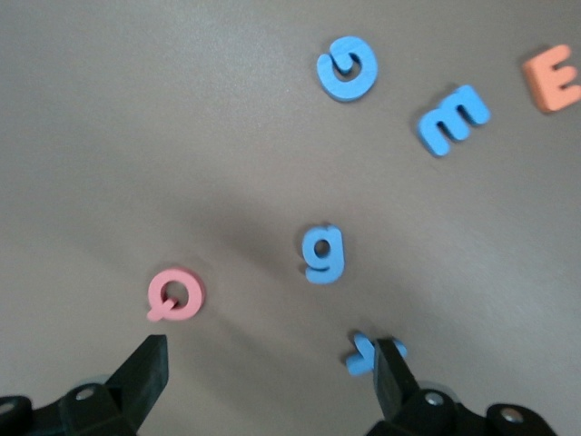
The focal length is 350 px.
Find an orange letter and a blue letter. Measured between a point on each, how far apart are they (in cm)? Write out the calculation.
Orange letter: pixel (547, 79), depth ≈ 19.2 cm
Blue letter: pixel (465, 104), depth ≈ 19.4 cm
Gap in the image plane ≈ 4.6 cm
Depth gap = 19.4 - 19.2 = 0.2 cm
Distance = sqrt(gap in the image plane^2 + depth gap^2) = sqrt(4.6^2 + 0.2^2) = 4.6 cm
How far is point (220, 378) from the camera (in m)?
0.228
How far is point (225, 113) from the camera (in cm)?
20.1
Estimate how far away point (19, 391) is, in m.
0.229
